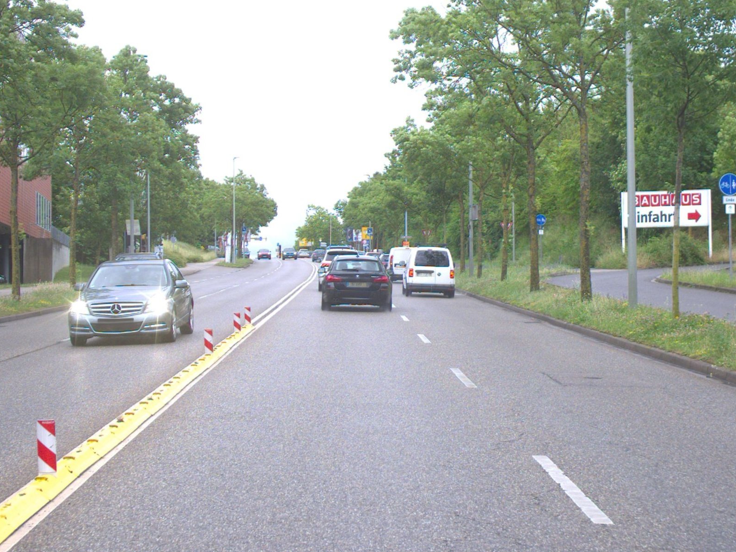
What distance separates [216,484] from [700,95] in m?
17.5

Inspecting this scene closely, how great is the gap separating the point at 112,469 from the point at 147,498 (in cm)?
63

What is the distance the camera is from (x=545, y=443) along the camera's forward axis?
12.9 meters

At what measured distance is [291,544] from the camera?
829 cm

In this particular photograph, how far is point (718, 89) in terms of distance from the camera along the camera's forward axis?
86.2 ft

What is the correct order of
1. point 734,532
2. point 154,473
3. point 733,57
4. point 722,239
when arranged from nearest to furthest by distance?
1. point 734,532
2. point 154,473
3. point 733,57
4. point 722,239

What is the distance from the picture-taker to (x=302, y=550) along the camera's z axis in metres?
8.13

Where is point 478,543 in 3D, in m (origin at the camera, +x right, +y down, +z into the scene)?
(0.58, 1.40, 8.34)

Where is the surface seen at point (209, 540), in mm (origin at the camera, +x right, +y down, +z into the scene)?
(-848, 1400, 8452)

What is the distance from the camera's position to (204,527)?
8.81m

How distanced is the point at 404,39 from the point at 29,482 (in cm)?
3864

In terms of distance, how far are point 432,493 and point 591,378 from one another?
974 cm

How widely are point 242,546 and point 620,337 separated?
2067 centimetres

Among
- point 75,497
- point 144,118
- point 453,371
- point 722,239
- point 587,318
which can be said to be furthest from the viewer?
point 722,239

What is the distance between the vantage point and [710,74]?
1052 inches

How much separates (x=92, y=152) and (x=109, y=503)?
155ft

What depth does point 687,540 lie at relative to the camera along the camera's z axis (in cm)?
859

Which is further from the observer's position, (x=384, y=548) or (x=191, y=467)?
(x=191, y=467)

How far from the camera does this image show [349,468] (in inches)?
445

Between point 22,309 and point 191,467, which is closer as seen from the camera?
point 191,467

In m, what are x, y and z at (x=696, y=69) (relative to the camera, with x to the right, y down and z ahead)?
(5.59, -3.49, 26.93)

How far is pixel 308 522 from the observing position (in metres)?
8.89
